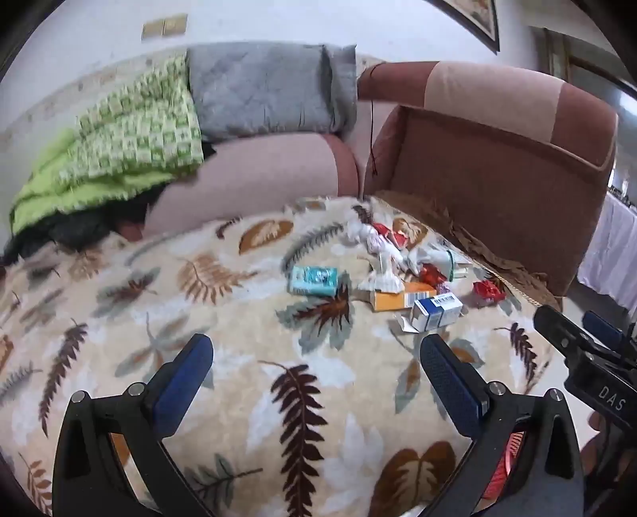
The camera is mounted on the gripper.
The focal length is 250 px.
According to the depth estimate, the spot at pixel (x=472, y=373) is 75 mm from the camera.
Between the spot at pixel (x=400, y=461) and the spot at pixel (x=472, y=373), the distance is 200 mm.
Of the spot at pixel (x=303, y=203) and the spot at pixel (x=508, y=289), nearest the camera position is the spot at pixel (x=508, y=289).
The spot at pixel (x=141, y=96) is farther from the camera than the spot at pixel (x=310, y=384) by 218 mm.
